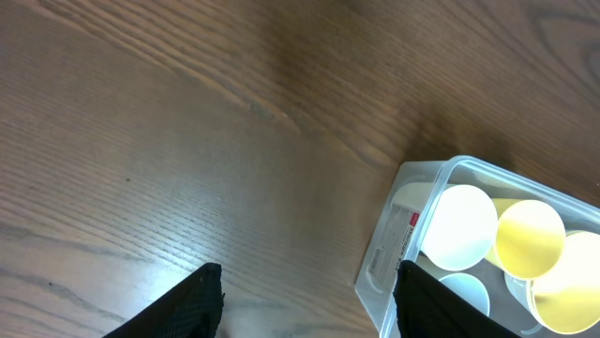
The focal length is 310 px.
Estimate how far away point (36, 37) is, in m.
0.270
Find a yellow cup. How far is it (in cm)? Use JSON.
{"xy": [526, 252], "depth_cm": 29.6}
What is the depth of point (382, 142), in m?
0.343
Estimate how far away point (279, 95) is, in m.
0.316
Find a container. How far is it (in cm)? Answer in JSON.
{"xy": [400, 230], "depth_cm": 28.6}
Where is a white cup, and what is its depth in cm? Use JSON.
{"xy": [459, 239], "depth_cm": 27.3}
